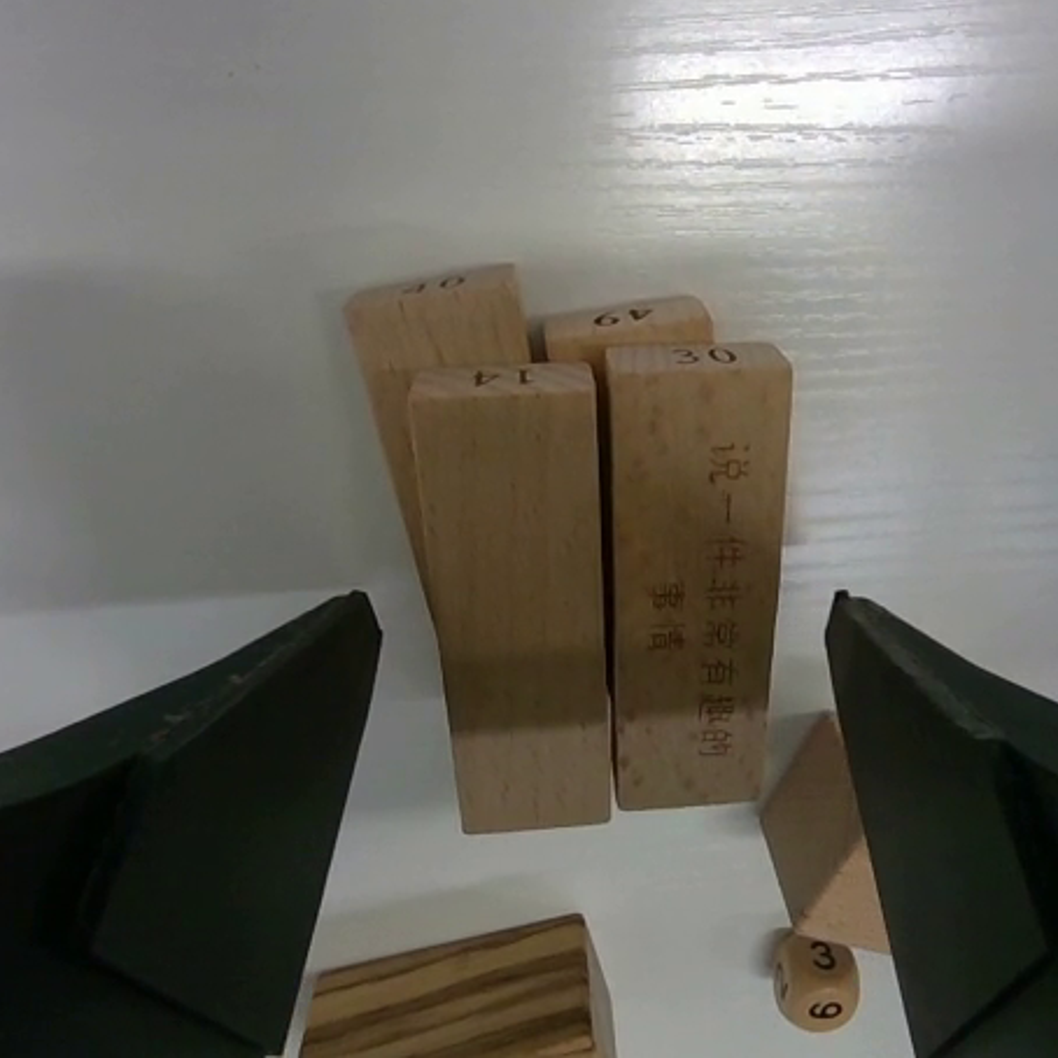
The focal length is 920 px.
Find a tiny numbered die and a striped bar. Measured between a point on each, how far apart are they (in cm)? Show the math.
Tiny numbered die: pixel (814, 984), depth ~ 19.6 cm
Striped bar: pixel (455, 1000), depth ~ 18.5 cm
Difference across the image ~ 7.5 cm
Depth difference = 19.6 - 18.5 = 1.1 cm
Total distance = sqrt(difference across the image**2 + depth difference**2) = sqrt(7.5**2 + 1.1**2) = 7.6 cm
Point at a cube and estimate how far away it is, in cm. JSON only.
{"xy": [828, 835], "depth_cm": 16.6}
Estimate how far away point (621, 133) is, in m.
0.135
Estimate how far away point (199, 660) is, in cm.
16.2
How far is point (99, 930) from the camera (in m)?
0.073
